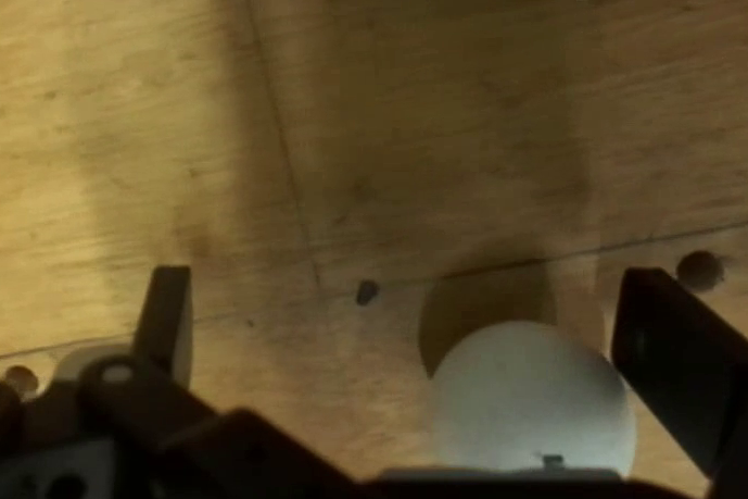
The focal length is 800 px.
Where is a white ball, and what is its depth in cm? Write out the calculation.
Position in the image: (530, 396)
Edges: (432, 394), (627, 399)
Span in the image = √((627 - 432)² + (399 - 394)²) = 195 px
Actual span ≈ 3.6 cm
Distance = focal length × actual span / span in the image = 800 × 3.6 / 195 = 14.8 cm
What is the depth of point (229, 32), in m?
0.168
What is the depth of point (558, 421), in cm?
14.3
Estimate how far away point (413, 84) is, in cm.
16.6
